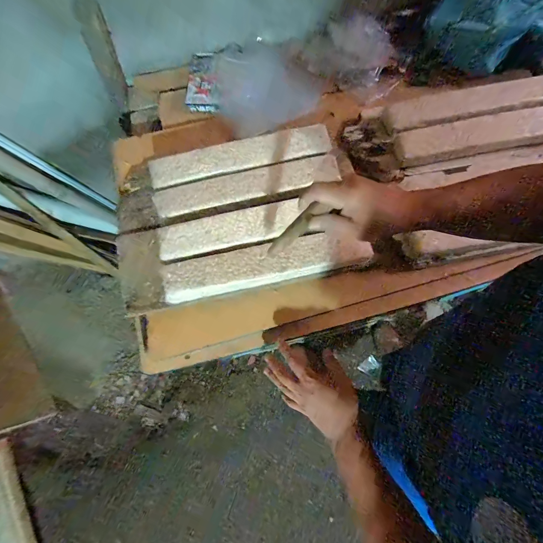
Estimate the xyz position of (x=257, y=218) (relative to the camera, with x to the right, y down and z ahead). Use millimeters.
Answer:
(-26, -99, 534)

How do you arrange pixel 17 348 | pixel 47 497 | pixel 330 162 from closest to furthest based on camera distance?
pixel 330 162
pixel 47 497
pixel 17 348

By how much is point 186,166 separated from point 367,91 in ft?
1.60

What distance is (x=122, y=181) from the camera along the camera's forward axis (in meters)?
0.63

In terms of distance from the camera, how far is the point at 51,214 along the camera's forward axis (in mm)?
1082

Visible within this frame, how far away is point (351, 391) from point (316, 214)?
10.59 inches

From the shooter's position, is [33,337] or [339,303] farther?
[33,337]

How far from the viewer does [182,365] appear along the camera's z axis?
530 millimetres

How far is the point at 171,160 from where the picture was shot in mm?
586

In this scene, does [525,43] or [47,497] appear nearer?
[525,43]

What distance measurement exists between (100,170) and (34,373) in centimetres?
114.0

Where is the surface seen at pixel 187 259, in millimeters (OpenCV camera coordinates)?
(-151, -21, 514)

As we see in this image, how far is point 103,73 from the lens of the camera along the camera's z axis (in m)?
0.69

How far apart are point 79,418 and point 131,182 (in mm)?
1479

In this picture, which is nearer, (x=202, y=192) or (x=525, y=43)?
(x=202, y=192)

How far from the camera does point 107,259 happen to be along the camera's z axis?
1294mm

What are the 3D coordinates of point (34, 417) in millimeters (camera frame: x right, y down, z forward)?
(-1113, 686, 1345)

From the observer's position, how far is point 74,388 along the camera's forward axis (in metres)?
1.53

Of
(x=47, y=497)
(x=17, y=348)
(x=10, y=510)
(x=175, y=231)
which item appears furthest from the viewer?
(x=17, y=348)

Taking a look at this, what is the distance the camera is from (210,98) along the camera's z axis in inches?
27.10

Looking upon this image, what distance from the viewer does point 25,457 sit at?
50.77 inches

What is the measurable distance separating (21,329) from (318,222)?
182.2 centimetres

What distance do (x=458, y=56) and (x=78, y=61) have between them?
0.95m
